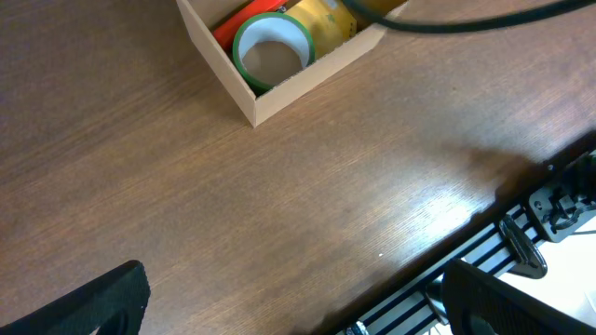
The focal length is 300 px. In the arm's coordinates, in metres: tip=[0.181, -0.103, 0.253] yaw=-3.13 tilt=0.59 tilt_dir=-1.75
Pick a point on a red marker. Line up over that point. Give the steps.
Red marker: pixel (226, 33)
Where the gripper would land: (269, 223)
Gap right in the picture ≈ -0.054 m
Gap up in the picture ≈ 0.215 m
Picture right, in the arm's axes = (cos(yaw), sin(yaw)) = (cos(-3.13), sin(-3.13)) = (-1.000, -0.012)
Picture up, in the arm's axes = (-sin(yaw), cos(yaw)) = (0.012, -1.000)
Move = gap right · picture right + gap up · picture up = -0.054 · (-1.000, -0.012) + 0.215 · (0.012, -1.000) = (0.057, -0.214) m
Target = tip + move = (0.181, -0.103) + (0.057, -0.214) = (0.238, -0.317) m
Length of the move = √(0.057² + (-0.214)²) = 0.221 m
Lined up to begin with (within 0.02 m)? 0.221 ≥ 0.02, so no
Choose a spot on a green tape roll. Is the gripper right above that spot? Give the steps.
Green tape roll: pixel (272, 27)
Where the gripper would land: (269, 223)
Gap right in the picture ≈ -0.002 m
Gap up in the picture ≈ 0.227 m
Picture right, in the arm's axes = (cos(yaw), sin(yaw)) = (cos(-3.13), sin(-3.13)) = (-1.000, -0.012)
Picture up, in the arm's axes = (-sin(yaw), cos(yaw)) = (0.012, -1.000)
Move = gap right · picture right + gap up · picture up = -0.002 · (-1.000, -0.012) + 0.227 · (0.012, -1.000) = (0.005, -0.227) m
Target = tip + move = (0.181, -0.103) + (0.005, -0.227) = (0.186, -0.330) m
Length of the move = √(0.005² + (-0.227)²) = 0.227 m
Lined up (within 0.02 m)? 0.227 ≥ 0.02, so no
